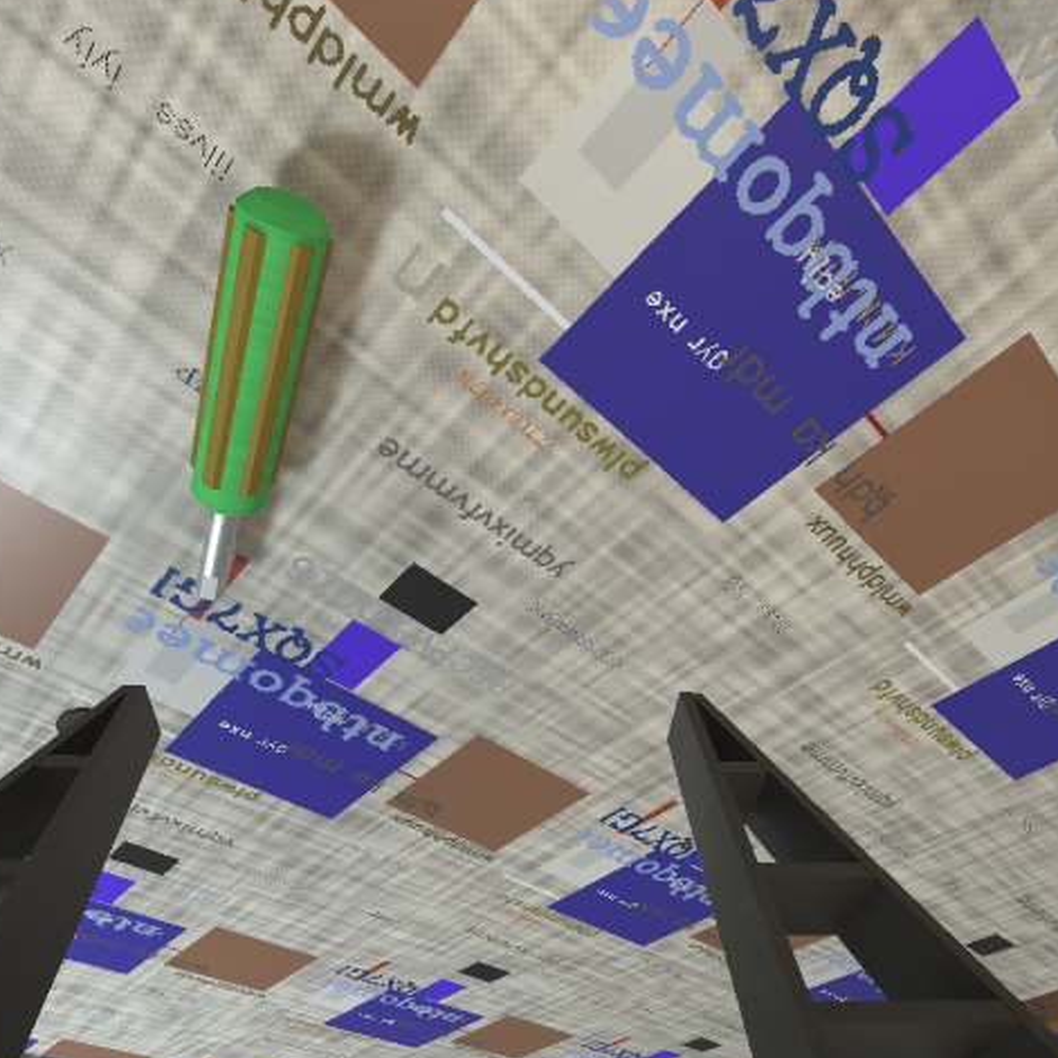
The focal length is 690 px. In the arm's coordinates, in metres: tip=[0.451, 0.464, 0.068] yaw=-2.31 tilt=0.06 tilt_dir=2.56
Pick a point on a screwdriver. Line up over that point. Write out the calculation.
Screwdriver: at (254, 362)
Going straight down, the gripper lands at: (439, 370)
Gap right in the picture ≈ -0.041 m
Gap up in the picture ≈ 0.009 m
Picture right, in the arm's axes = (cos(yaw), sin(yaw)) = (cos(-2.31), sin(-2.31)) = (-0.674, -0.739)
Picture up, in the arm's axes = (-sin(yaw), cos(yaw)) = (0.739, -0.674)
Move = gap right × picture right + gap up × picture up = -0.041 × (-0.674, -0.739) + 0.009 × (0.739, -0.674) = (0.034, 0.024) m
New position = tip + move = (0.451, 0.464) + (0.034, 0.024) = (0.485, 0.488) m
Length of the move = √(0.034² + 0.024²) = 0.042 m
Lined up before moving (within 0.02 m)? 0.042 ≥ 0.02, so no
